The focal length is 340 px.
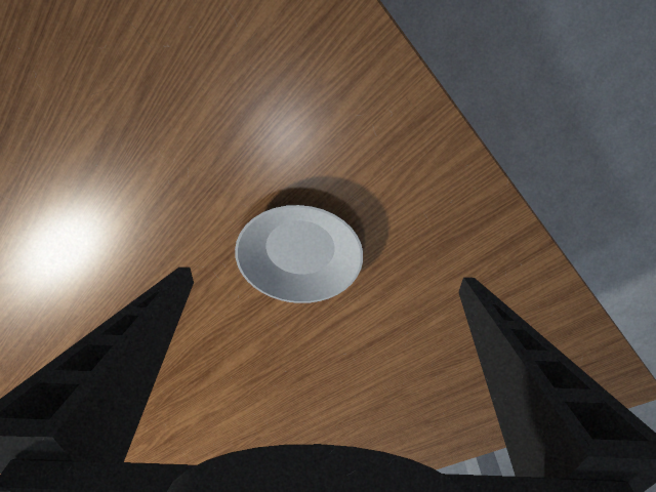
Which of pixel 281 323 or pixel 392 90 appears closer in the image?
pixel 392 90

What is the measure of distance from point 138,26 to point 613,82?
111.4 cm

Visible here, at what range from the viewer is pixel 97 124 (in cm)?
32.9

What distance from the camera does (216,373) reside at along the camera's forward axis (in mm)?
600

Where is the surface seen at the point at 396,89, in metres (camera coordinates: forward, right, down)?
(0.311, 0.062, -0.143)

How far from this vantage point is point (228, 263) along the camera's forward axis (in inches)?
17.37

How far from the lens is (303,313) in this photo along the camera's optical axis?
1.647ft

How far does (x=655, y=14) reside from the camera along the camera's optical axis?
0.797 metres

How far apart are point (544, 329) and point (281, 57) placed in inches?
20.97

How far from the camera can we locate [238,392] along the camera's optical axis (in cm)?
63.9

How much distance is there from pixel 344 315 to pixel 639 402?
64.8 cm

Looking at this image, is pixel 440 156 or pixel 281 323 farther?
pixel 281 323

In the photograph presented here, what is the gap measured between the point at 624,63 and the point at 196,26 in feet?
3.520

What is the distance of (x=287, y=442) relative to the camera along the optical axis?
2.551 ft

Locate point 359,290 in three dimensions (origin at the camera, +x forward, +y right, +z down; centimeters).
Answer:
(47.3, 4.4, 6.2)

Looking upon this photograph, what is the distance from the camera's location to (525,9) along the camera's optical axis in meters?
0.789

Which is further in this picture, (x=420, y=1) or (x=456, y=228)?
(x=420, y=1)

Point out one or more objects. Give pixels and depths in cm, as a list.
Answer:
- plate (298,253): 42.6 cm
